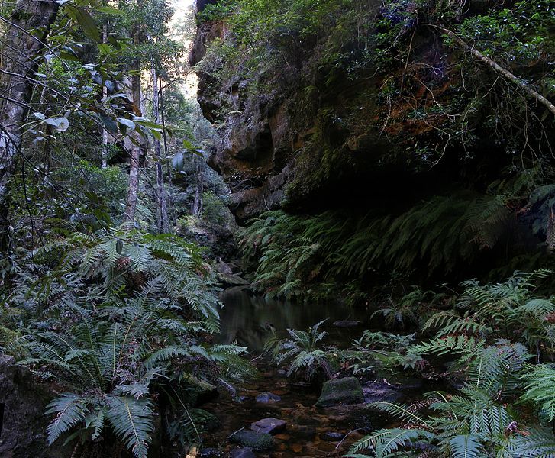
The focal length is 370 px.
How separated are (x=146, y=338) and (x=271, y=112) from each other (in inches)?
389

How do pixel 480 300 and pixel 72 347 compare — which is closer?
pixel 72 347

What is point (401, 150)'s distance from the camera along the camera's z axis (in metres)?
6.67

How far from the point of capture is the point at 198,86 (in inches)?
616

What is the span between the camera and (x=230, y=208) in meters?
15.0

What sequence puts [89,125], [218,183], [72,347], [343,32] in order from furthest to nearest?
1. [218,183]
2. [343,32]
3. [89,125]
4. [72,347]

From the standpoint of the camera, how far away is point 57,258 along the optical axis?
123 inches

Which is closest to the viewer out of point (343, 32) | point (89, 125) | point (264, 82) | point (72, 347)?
point (72, 347)

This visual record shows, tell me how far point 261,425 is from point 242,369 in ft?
1.50

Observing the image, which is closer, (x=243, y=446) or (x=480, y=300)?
(x=243, y=446)

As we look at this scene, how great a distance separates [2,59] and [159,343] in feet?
7.13

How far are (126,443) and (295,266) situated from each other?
8.12 meters

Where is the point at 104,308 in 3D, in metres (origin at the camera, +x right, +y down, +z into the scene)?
(-1.34, 0.61, 2.86)

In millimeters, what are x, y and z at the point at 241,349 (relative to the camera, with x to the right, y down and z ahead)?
(-295, 988, 3025)

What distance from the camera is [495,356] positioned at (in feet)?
7.79

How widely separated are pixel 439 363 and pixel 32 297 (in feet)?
13.0

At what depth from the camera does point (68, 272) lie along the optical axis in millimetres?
2922

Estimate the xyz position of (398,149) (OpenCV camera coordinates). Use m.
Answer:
(2.19, -1.45, 6.69)

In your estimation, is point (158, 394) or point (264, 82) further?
point (264, 82)

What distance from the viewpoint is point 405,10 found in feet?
18.6

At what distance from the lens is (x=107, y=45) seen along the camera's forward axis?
152 cm

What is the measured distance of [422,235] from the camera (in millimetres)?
6762

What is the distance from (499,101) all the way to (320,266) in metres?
6.01
